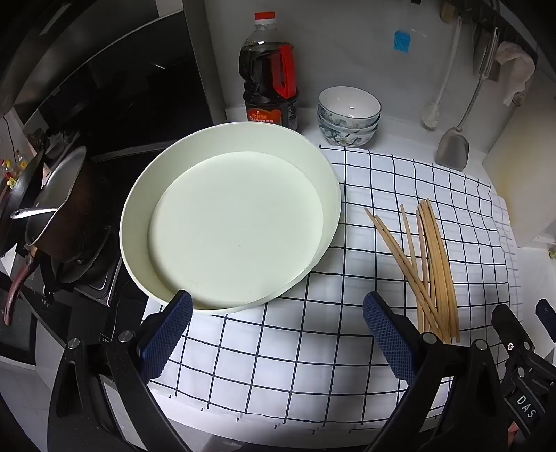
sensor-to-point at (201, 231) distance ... 11 in
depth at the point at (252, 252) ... 11 in
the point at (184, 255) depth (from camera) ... 11 in
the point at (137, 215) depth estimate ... 11 in
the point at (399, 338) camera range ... 3 in
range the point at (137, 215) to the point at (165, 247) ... 3 in
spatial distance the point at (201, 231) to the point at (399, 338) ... 11 in
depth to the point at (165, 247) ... 11 in
